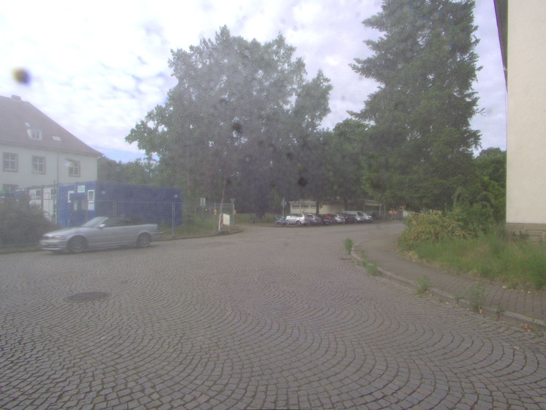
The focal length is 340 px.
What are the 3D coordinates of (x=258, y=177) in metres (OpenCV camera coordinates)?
(-1.59, -2.99, 37.71)

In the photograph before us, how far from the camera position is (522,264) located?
712 centimetres

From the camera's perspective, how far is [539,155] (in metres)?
13.2

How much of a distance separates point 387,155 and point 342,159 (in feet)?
124

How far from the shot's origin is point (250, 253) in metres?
12.6

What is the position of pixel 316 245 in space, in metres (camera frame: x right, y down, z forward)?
(2.15, 1.92, 16.27)

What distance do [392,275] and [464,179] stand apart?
29.9ft

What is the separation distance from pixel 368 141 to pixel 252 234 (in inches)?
376

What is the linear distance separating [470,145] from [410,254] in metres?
8.61

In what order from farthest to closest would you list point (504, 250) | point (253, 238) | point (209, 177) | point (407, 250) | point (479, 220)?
point (209, 177)
point (253, 238)
point (479, 220)
point (407, 250)
point (504, 250)

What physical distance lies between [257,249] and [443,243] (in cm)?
696

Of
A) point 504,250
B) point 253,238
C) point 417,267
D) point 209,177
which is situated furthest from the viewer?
point 209,177

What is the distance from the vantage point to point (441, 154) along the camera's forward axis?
13853mm

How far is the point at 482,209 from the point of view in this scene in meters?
12.8

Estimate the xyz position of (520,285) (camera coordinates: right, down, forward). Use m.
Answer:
(4.92, 1.53, 6.59)

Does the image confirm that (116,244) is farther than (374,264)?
Yes

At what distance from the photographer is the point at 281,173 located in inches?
1703

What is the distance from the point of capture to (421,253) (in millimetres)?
10380

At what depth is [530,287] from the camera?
643 cm

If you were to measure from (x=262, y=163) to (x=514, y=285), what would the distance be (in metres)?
32.4

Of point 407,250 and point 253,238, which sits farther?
point 253,238

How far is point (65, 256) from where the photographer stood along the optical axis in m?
11.0

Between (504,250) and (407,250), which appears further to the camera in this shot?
(407,250)
